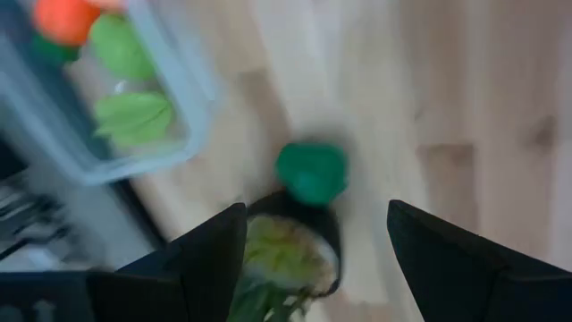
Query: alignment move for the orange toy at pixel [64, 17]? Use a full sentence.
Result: The alignment correction needed for the orange toy at pixel [64, 17] in the gripper frame is 7 inches to the left and 3 inches up.
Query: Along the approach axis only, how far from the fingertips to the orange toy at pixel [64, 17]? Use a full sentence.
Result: Depth-wise, along the approach, the orange toy at pixel [64, 17] lies in front of the fingers by 6 inches.
